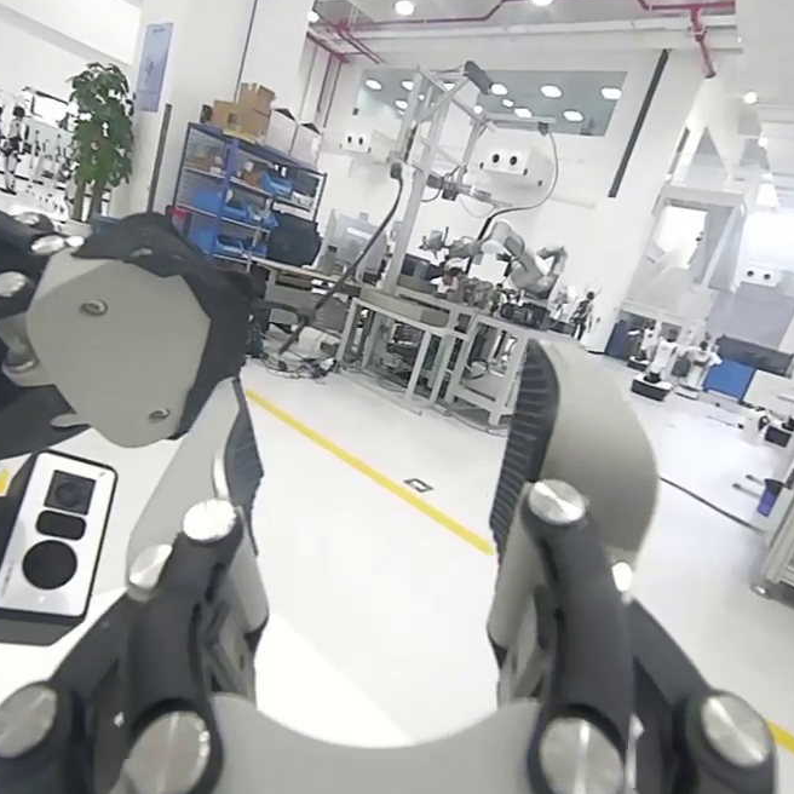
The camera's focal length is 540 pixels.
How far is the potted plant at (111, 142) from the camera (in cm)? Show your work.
True size ≈ 54.1 cm
Opposite edges: (73, 142), (133, 143)
Size in the image = √((133 - 73)² + (143 - 142)²) = 60 px
Distance from the camera = focal length × true size / size in the image = 540 × 54.1 / 60 = 486.9 cm
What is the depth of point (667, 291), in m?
6.614
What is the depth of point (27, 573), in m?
0.193
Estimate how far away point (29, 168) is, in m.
5.885
